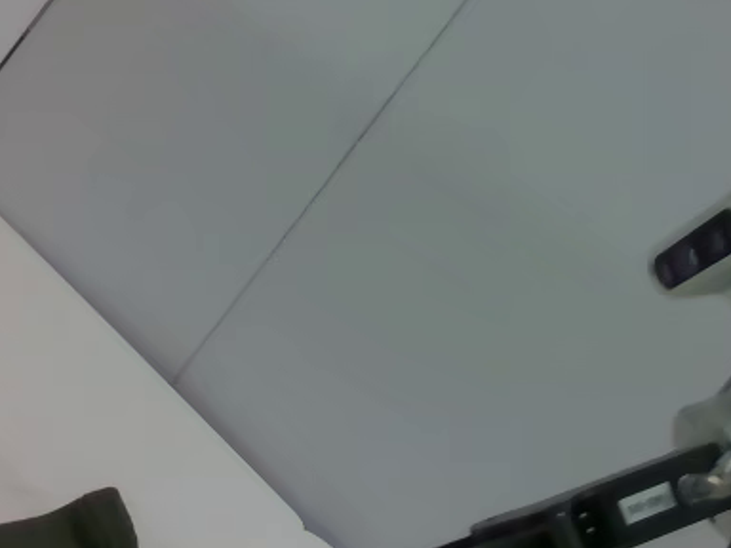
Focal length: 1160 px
How far from the camera would you say the surface at [18, 18] is? [m]
1.164
camera to the surface at [419, 69] distance pls
[m]
1.015
Looking at this photo, what's the depth of the surface at [210, 196]? [m]
1.067
Distance of the surface at [23, 105] from the lens? [m]
1.165
Compare the surface at [332, 520] with the surface at [122, 12]: which one is closer to the camera?
surface at [332, 520]
How far is the surface at [551, 242] located from the surface at [210, 196]? [m]
0.324
Say how far the surface at [18, 18] is from the surface at [23, 105]. [m]
0.087
Find the real distance, not the image one, between the surface at [122, 12] and the surface at [332, 520]. [m]
0.543
